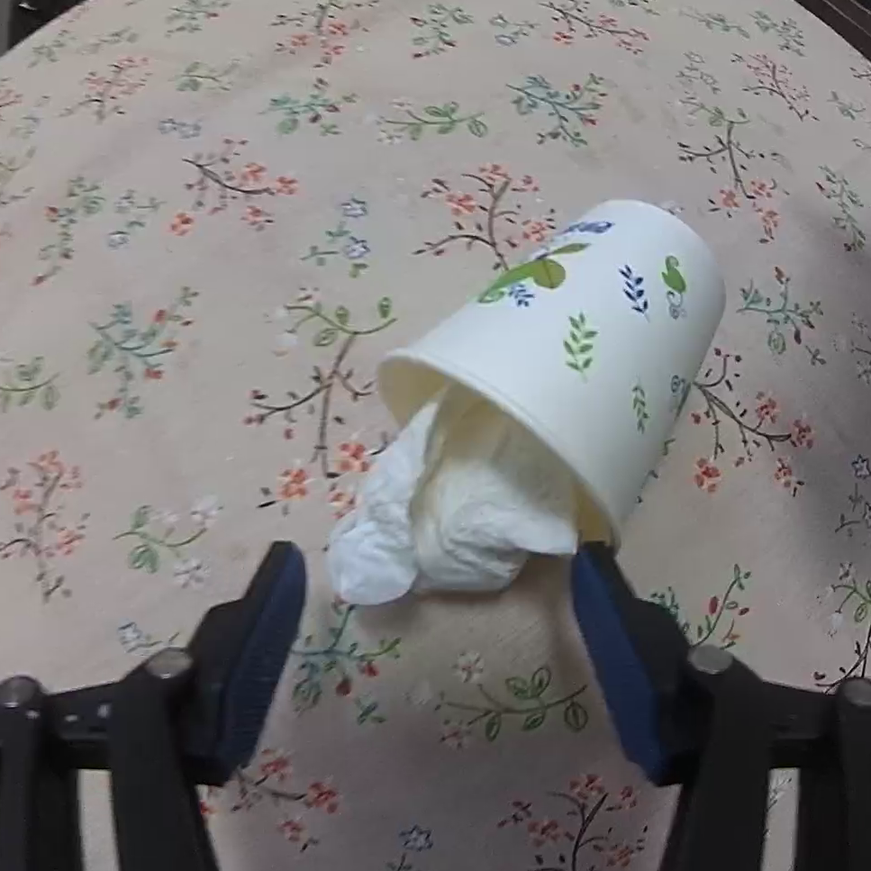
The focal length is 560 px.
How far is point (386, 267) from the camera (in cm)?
18.5
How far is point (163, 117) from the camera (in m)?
0.21
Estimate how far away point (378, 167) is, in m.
0.20
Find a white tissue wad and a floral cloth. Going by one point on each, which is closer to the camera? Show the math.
White tissue wad: at (467, 493), depth: about 11.6 cm
Floral cloth: at (258, 163), depth: about 20.0 cm
Compare the depths: 11.6 < 20.0
Closer: white tissue wad
